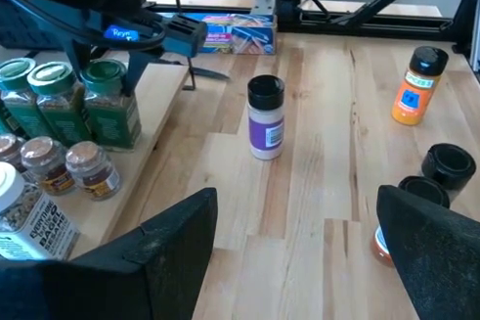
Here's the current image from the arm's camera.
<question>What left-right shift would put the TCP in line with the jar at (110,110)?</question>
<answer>Left: 178mm</answer>
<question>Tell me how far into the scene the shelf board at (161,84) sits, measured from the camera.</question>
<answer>496mm</answer>
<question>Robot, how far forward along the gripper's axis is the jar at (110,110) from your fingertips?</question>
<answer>238mm</answer>
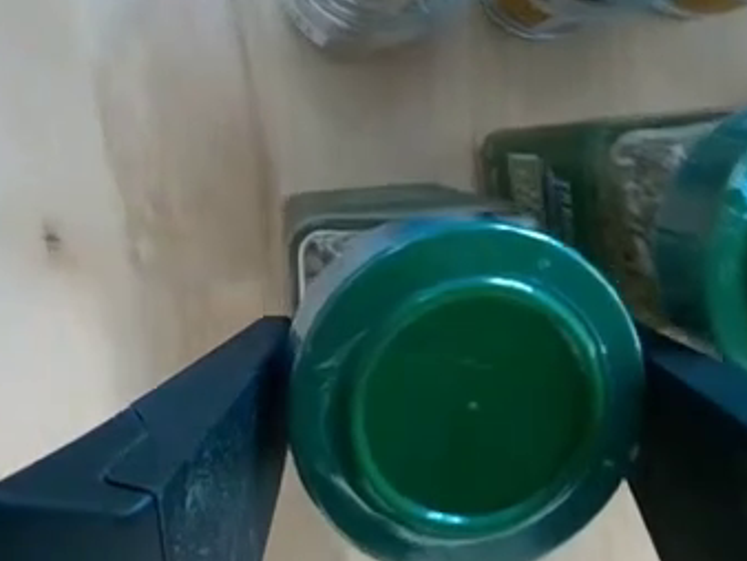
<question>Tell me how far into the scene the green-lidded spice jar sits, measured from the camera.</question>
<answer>84mm</answer>
